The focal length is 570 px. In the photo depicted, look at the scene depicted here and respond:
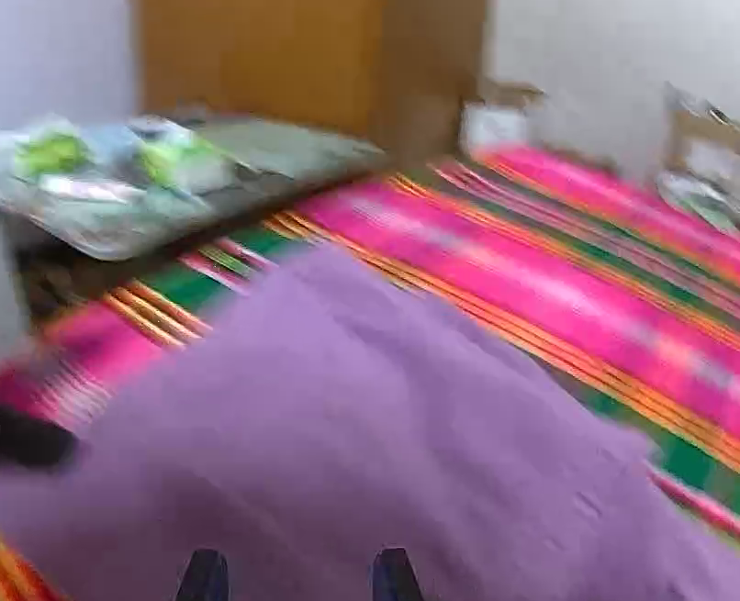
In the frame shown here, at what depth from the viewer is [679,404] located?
284 millimetres

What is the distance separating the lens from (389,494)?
19.0cm

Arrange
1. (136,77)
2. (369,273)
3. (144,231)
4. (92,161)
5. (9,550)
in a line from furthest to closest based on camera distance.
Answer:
(136,77) > (92,161) > (144,231) > (369,273) > (9,550)

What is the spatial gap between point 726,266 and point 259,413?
1.538 feet

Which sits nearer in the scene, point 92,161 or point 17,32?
point 92,161

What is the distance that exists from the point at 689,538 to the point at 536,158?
53.9cm

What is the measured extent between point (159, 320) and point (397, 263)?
0.527 feet

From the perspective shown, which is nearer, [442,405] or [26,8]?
[442,405]

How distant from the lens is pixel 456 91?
1390 millimetres

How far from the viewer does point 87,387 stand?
0.254 m

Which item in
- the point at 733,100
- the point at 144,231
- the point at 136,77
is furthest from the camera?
the point at 136,77

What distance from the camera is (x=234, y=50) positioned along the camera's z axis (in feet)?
4.077

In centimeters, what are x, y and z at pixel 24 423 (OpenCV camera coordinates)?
(-13.2, 4.2, 18.3)

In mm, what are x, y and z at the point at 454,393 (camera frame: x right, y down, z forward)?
(35, 37, 227)

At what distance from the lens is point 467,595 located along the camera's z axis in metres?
0.158

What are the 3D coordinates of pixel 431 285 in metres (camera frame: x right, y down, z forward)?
(0.039, -0.010, 0.360)

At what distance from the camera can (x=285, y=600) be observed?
0.156 metres

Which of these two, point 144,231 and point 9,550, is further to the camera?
point 144,231

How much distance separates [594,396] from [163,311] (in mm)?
245

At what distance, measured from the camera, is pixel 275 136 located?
1099mm

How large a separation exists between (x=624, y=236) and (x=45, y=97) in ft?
4.731

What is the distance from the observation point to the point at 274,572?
0.163m

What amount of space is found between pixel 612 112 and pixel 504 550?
142.6cm
